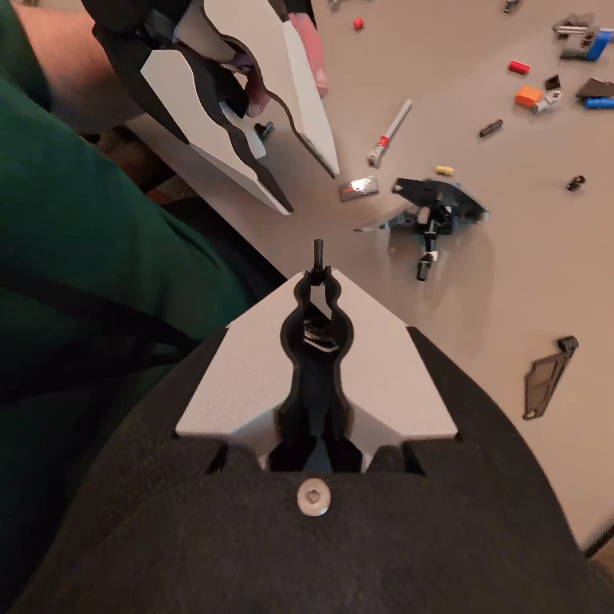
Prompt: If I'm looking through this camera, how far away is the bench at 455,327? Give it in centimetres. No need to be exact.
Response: Somewhere near 20cm.

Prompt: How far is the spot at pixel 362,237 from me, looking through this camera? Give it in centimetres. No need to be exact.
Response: Its depth is about 24cm.

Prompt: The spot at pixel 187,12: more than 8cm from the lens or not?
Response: Yep.

